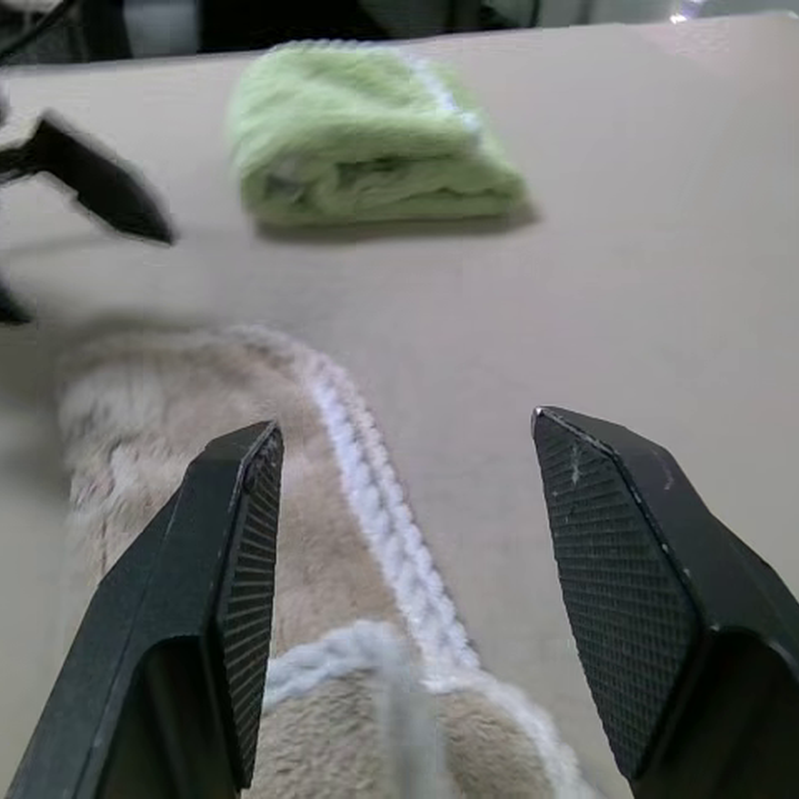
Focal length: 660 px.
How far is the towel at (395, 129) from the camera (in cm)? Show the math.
Physical size: about 13.7 cm
Edge pixels: (231, 137), (485, 126)
Size in the image = sqrt((485 - 231)^2 + (137 - 126)^2) = 254 px
Depth = focal length * physical size / size in the image = 660 * 13.7 / 254 = 35.6 cm
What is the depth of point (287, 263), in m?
0.343
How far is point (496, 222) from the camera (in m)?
0.381
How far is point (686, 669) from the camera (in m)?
0.062
